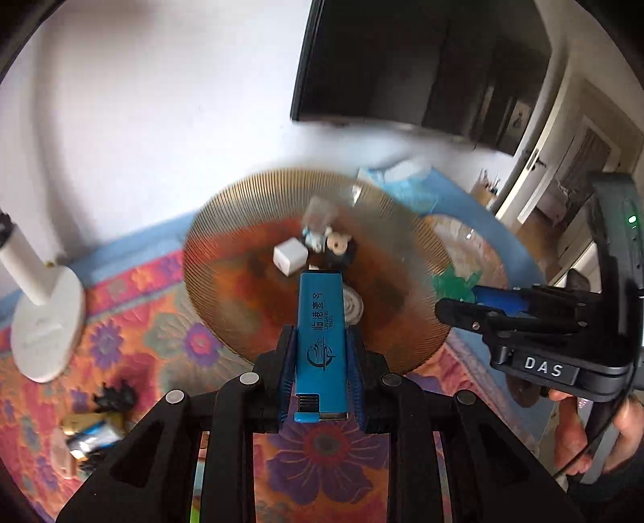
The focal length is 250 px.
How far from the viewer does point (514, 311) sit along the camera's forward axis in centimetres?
14.4

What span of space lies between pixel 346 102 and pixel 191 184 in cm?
22.8

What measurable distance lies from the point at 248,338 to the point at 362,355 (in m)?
0.13

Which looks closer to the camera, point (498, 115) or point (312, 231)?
point (312, 231)

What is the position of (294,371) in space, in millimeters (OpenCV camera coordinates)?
(-11, 45, 103)

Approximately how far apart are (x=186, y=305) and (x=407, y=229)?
0.885ft

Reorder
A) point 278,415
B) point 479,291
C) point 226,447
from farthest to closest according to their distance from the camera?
point 479,291 > point 278,415 > point 226,447

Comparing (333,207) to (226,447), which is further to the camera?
(333,207)

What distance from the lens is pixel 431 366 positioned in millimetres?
232

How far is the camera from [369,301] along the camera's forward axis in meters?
0.28

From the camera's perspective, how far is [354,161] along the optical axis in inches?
17.27

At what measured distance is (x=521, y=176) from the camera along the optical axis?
3.634 feet

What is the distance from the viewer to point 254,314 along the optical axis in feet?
0.78

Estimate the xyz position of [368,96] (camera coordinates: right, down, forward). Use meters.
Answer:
(0.056, -0.198, 0.229)

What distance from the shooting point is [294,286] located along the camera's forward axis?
27.1 cm

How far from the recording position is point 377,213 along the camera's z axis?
0.31 meters

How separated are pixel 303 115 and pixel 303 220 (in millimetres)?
138
